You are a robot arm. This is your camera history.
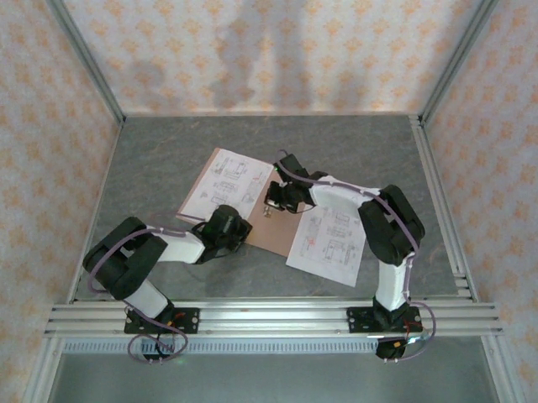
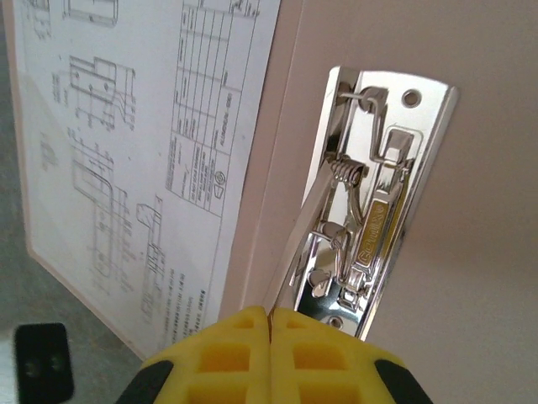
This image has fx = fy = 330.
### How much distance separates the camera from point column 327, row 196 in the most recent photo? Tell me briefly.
Roughly 116 millimeters from the viewpoint.

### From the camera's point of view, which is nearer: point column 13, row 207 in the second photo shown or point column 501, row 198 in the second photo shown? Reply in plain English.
Going with point column 501, row 198 in the second photo shown.

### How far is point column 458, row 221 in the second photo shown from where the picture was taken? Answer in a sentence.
It's about 99 millimeters away.

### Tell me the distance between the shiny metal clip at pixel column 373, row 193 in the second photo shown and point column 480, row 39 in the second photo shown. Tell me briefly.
Estimated: 52 millimeters.

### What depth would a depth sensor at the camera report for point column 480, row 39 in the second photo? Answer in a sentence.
The camera is 87 millimeters from point column 480, row 39 in the second photo.

